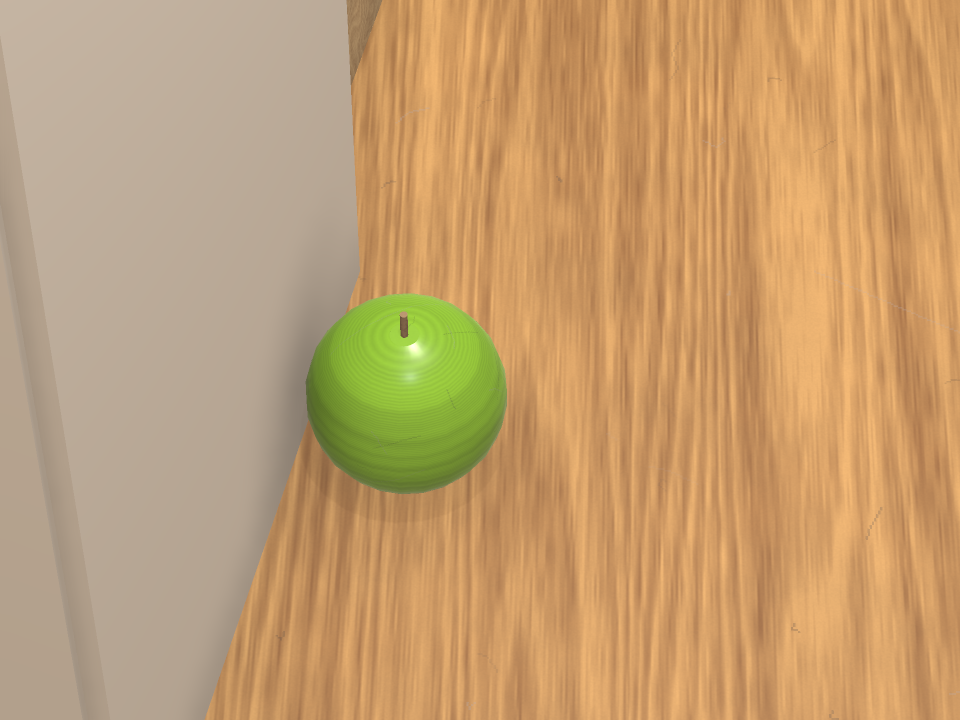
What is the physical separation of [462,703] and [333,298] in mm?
155

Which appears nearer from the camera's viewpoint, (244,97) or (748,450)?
(244,97)

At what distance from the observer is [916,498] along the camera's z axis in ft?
3.74

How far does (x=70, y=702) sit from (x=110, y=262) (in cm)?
14.4

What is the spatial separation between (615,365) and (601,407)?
1.9cm

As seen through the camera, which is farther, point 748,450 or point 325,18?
point 748,450

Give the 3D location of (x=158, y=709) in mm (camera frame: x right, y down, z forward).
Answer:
(-95, 103, 1023)

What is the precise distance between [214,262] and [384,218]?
23.4 centimetres

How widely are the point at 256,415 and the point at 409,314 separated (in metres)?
0.07

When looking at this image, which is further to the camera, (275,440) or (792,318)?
(792,318)

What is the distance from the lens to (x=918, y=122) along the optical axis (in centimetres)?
124.5

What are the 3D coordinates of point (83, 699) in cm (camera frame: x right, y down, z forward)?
(-10.9, 9.4, 96.1)

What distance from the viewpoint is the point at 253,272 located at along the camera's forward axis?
1.04m

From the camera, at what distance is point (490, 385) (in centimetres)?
111.3

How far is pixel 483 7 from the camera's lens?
1.28 m

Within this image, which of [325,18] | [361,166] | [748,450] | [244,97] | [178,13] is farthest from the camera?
[361,166]

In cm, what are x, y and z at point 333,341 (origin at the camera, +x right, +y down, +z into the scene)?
(-4.7, -0.6, 111.6)

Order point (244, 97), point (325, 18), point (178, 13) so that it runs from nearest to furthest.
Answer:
point (178, 13) < point (244, 97) < point (325, 18)

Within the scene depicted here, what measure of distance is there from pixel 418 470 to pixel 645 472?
8.4 cm

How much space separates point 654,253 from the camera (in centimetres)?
120.7

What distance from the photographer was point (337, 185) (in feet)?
3.74

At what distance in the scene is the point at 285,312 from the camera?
1.09 m

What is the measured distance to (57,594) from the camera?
91.7 cm
